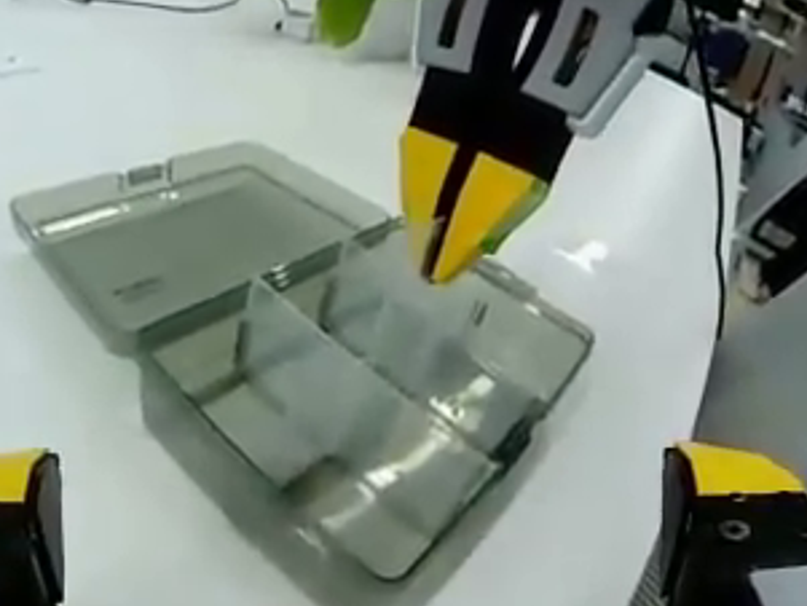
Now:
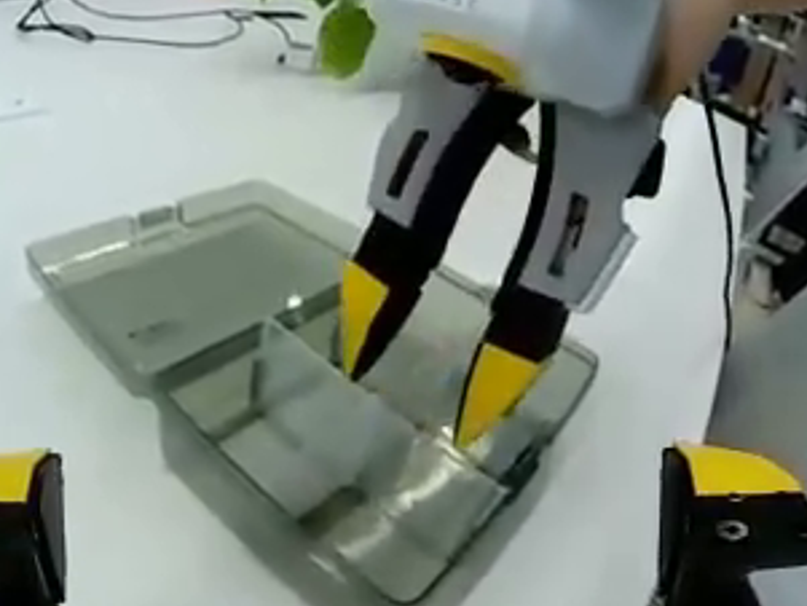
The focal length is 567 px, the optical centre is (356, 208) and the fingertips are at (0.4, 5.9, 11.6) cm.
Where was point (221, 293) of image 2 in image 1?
[208, 254]
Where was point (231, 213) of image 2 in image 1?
[222, 173]
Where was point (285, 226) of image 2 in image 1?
[276, 188]
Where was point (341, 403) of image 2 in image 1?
[328, 368]
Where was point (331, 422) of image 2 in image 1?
[316, 387]
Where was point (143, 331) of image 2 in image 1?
[128, 288]
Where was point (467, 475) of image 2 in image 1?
[455, 448]
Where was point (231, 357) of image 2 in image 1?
[217, 317]
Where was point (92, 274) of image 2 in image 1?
[78, 232]
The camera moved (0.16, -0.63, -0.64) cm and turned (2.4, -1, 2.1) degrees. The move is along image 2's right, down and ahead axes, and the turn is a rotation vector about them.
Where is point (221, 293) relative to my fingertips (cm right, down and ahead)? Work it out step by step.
Match in image 1: (208, 254)
Lens distortion: too large to triangulate
Estimated depth ≈ 25.9 cm
Right of the camera ≈ -6.3 cm
Down from the camera ≈ 4.0 cm
Offset = (right, down, depth) - fingertips = (-6.3, 4.0, 25.9) - (0.4, 5.9, 11.6) = (-6.7, -1.9, 14.3) cm
Would closing now pinch that exact spot? no
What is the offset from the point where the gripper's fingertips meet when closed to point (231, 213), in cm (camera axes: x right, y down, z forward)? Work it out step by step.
Match in image 1: (222, 173)
Lens distortion: small
Without the rotation = (222, 173) rotated by (-2.4, 1, -2.1) degrees = (232, 202)
Parallax in y = 202 - 213 = -11 px
Pixels from centre = 202 - 208 = -6 px
Depth = (focal length · move down - pixels from centre · move ahead) / parallax = (567 · (-0.63) - (-6) · (-0.64)) / (-11) = (-357.21 - 3.84) / (-11) = -361.05 / (-11) = 32.8 cm
Right of the camera = (x - centre x) · depth / focal length = (231 - 356) · 32.8 / 567 = -7.2 cm
Down from the camera = (y - centre y) · depth / focal length = (213 - 208) · 32.8 / 567 = 0.3 cm
Offset = (right, down, depth) - fingertips = (-7.2, 0.3, 32.8) - (0.4, 5.9, 11.6) = (-7.6, -5.6, 21.2) cm
Would closing now pinch that exact spot? no
